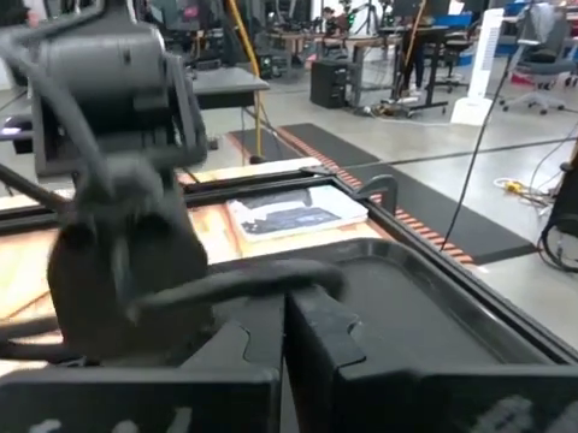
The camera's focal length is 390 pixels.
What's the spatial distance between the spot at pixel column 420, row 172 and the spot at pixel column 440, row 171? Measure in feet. 0.5
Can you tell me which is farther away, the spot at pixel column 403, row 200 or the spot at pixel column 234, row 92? spot at pixel column 403, row 200
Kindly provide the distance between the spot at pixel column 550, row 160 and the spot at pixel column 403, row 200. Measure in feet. 5.0
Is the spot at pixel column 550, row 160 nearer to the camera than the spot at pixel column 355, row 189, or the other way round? spot at pixel column 355, row 189
